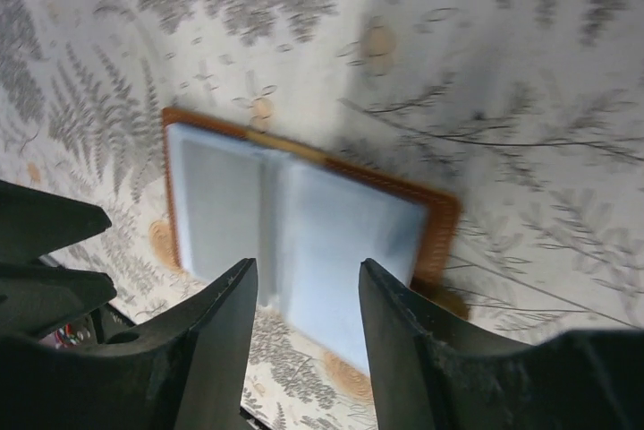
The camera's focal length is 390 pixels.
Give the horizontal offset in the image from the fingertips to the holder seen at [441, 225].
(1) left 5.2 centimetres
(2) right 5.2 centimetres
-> 2
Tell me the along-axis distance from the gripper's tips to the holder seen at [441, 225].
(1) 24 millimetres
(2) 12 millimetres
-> 2
